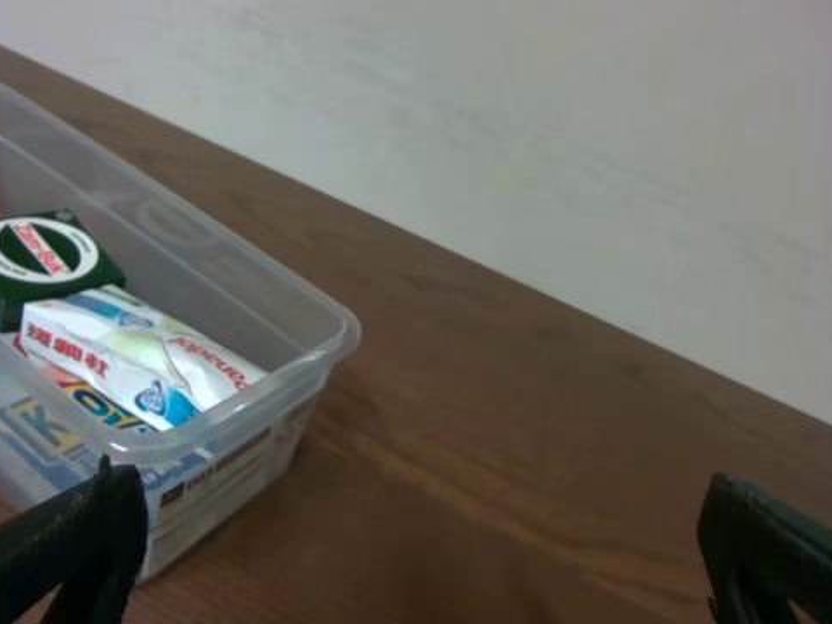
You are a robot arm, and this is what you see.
The fingertips would draw level with the dark green Zam-Buk box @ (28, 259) after a forward move of 20.5 cm.
With respect to the gripper tips, the lateral displacement of the dark green Zam-Buk box is 20.8 cm to the left.
